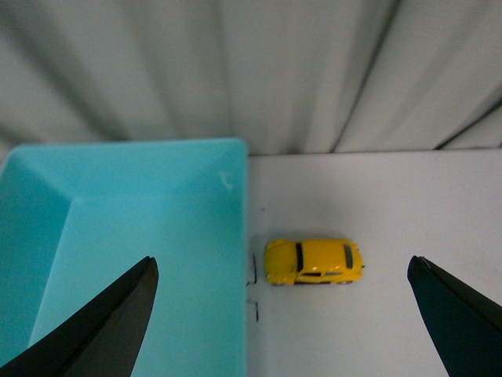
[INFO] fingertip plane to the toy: 6.2 inches
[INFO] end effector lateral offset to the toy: 2.1 inches right
